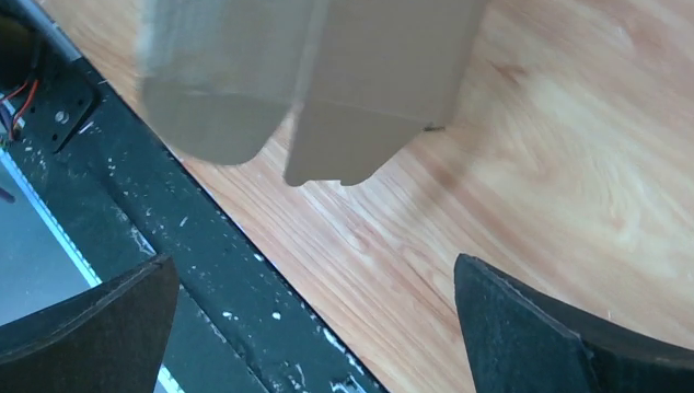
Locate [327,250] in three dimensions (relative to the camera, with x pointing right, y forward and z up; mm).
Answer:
(-14, 327, -38)

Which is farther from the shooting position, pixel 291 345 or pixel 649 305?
pixel 291 345

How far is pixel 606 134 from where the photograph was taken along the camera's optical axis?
287mm

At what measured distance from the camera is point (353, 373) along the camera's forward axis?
1.022ft

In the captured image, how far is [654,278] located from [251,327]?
0.254m

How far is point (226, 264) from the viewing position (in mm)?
346

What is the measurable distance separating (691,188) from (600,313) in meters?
0.085

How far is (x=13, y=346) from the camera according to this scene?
0.072 m

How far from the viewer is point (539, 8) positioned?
305 millimetres

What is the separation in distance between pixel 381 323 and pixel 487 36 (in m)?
0.199

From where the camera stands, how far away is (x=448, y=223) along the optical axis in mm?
307

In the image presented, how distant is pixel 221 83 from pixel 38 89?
351 mm

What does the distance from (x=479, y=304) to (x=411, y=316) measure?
189mm

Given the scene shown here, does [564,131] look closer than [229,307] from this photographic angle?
Yes

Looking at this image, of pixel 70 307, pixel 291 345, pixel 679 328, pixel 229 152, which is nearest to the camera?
pixel 70 307

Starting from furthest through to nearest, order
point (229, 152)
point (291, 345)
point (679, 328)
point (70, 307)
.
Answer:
1. point (291, 345)
2. point (679, 328)
3. point (229, 152)
4. point (70, 307)

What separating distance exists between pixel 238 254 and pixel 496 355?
25.9cm

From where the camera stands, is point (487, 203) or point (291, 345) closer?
point (487, 203)

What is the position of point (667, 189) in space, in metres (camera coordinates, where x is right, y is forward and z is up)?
(0.180, 0.276, 0.003)

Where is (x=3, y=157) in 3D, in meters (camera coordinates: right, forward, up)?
(-0.325, 0.421, 0.038)

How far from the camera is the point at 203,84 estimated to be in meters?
0.153

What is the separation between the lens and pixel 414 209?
31.4cm

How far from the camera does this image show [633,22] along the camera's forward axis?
0.289 metres
